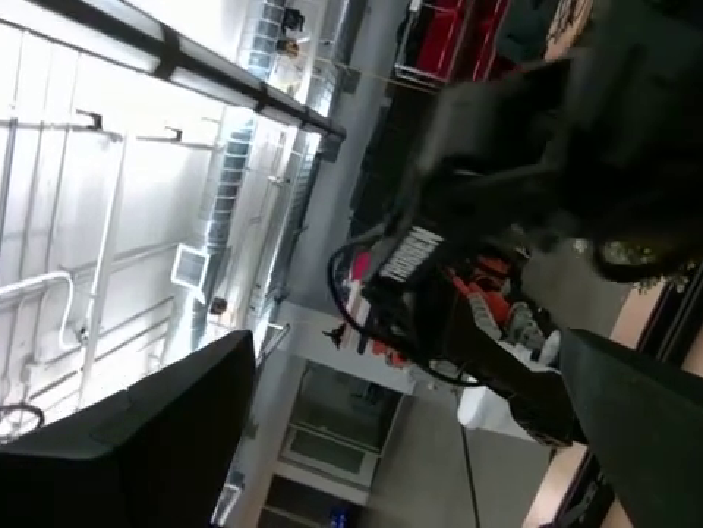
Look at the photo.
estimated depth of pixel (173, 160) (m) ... 3.8
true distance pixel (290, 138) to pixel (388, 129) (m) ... 1.0
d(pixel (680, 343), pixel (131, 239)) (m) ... 3.7
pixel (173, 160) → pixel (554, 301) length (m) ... 3.1
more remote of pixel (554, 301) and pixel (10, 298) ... pixel (554, 301)
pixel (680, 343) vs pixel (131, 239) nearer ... pixel (680, 343)
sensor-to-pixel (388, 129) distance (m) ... 4.8
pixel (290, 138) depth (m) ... 4.8
